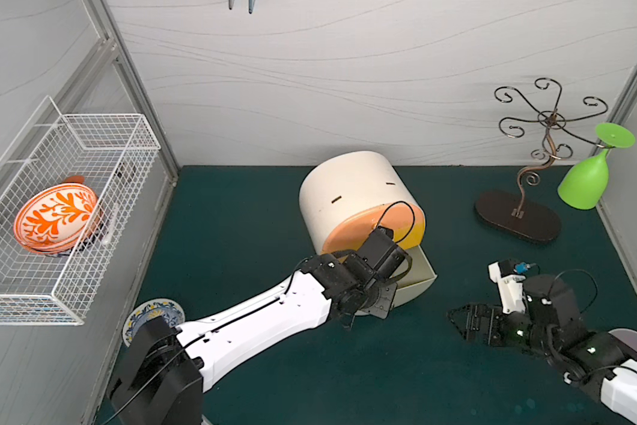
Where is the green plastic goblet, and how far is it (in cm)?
(583, 187), 88.8 cm
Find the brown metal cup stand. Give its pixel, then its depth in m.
(520, 216), 1.114 m
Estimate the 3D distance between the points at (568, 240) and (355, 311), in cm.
70.5
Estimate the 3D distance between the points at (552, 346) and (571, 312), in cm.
5.5
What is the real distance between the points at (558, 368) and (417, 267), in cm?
36.6
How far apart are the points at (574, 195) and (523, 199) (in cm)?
16.7
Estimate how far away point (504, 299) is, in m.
0.733
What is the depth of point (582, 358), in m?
0.581
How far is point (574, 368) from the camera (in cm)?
58.5
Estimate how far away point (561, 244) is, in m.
1.092
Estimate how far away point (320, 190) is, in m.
0.920
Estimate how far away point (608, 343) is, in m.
0.595
